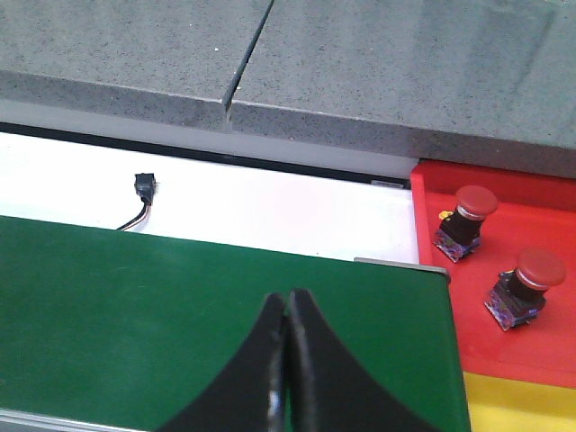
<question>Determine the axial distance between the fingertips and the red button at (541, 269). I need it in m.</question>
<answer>About 0.220 m.</answer>
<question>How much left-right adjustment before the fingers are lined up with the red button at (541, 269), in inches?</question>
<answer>Maybe 7.9 in to the right.</answer>
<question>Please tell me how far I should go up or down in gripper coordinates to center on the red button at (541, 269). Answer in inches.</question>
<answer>Move 4.0 in down.</answer>
